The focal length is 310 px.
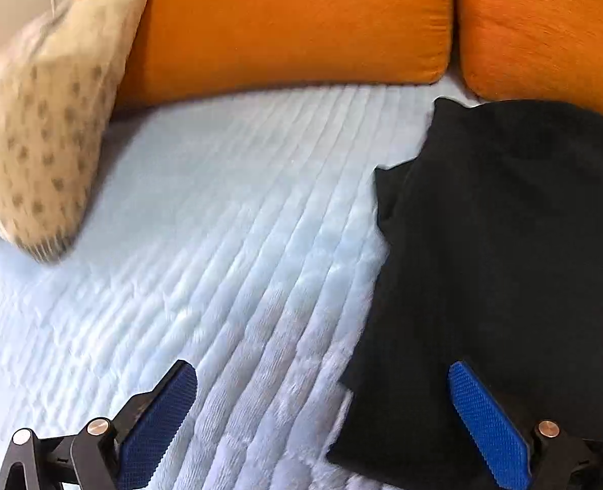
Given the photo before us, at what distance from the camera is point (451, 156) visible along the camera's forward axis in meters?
0.197

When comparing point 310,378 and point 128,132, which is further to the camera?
point 128,132

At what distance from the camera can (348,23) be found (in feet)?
0.928

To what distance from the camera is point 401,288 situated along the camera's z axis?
0.158 metres

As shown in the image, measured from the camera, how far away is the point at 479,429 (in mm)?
74

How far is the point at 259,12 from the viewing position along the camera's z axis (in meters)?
0.287

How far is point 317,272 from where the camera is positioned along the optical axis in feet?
0.630

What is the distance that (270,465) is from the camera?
123mm

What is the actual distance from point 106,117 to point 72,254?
0.161 m

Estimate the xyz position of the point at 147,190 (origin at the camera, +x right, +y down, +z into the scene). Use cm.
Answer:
(-16.3, -5.9, 29.5)

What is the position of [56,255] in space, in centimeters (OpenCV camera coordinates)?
(-28.4, 0.6, 27.6)

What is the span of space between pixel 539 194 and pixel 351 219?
137mm

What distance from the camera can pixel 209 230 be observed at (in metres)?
0.237

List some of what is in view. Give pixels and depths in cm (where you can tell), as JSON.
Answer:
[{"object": "pale blue ribbed bedspread", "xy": [194, 291], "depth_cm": 20.2}, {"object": "beige spotted pillow", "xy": [47, 128]}, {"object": "garment", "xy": [545, 291]}]

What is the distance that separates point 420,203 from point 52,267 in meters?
0.375

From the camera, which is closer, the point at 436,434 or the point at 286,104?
the point at 436,434

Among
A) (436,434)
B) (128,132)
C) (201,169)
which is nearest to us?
(436,434)

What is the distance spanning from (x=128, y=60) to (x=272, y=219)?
0.360 meters
